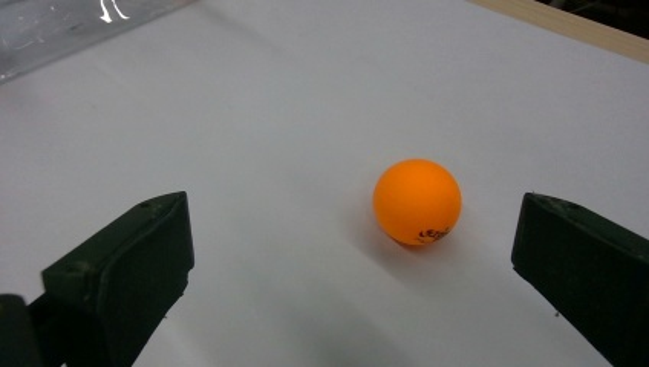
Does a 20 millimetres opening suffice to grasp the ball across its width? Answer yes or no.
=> no
